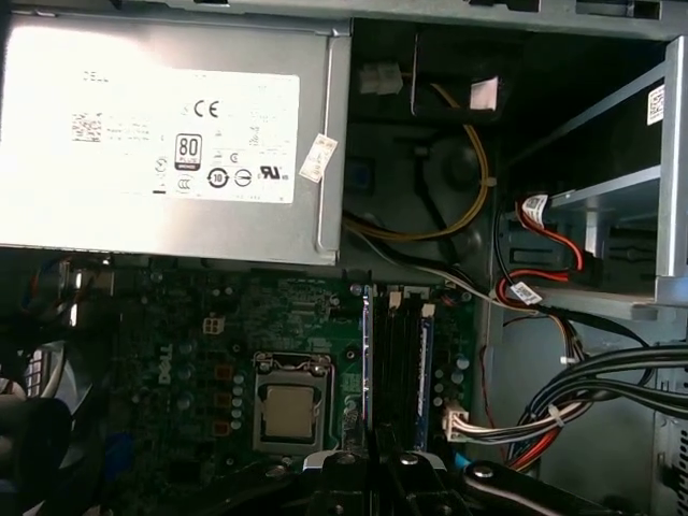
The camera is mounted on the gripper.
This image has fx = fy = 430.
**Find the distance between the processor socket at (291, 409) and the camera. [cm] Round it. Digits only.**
27

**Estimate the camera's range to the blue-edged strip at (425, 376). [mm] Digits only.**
266

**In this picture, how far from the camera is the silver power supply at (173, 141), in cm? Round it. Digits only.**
14

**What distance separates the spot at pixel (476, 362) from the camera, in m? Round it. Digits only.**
0.29

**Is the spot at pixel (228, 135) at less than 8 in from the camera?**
Yes

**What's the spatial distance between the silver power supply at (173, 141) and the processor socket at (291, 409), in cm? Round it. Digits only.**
19

